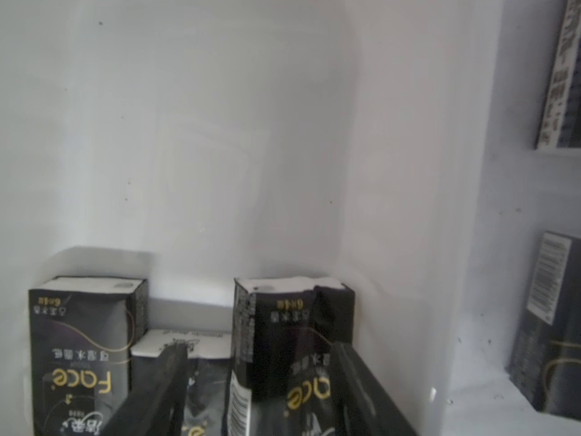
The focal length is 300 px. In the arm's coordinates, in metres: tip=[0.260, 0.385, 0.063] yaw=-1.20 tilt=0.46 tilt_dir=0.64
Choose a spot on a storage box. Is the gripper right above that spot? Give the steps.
Storage box: at (212, 106)
Spot straight below the gripper: (267, 336)
Error right in the picture ≈ -0.029 m
Error up in the picture ≈ 0.084 m
Picture right, in the arm's axes = (cos(yaw), sin(yaw)) = (cos(-1.20), sin(-1.20)) = (0.362, -0.932)
Picture up, in the arm's axes = (-sin(yaw), cos(yaw)) = (0.932, 0.362)
Move = error right × picture right + error up × picture up = -0.029 × (0.362, -0.932) + 0.084 × (0.932, 0.362) = (0.068, 0.057) m
Goal = tip + move = (0.260, 0.385) + (0.068, 0.057) = (0.328, 0.442) m
Length of the move = √(0.068² + 0.057²) = 0.089 m
Lined up (within 0.02 m)? 0.089 ≥ 0.02, so no
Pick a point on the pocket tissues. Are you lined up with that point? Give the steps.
Pocket tissues: at (82, 340)
Spot straight below the gripper: (267, 336)
Error right in the picture ≈ -0.079 m
Error up in the picture ≈ -0.010 m
Picture right, in the arm's axes = (cos(yaw), sin(yaw)) = (cos(-1.20), sin(-1.20)) = (0.362, -0.932)
Picture up, in the arm's axes = (-sin(yaw), cos(yaw)) = (0.932, 0.362)
Move = error right × picture right + error up × picture up = -0.079 × (0.362, -0.932) + (-0.010) × (0.932, 0.362) = (-0.038, 0.070) m
Goal = tip + move = (0.260, 0.385) + (-0.038, 0.070) = (0.222, 0.455) m
Length of the move = √((-0.038)² + 0.070²) = 0.080 m
Lined up (within 0.02 m)? 0.080 ≥ 0.02, so no
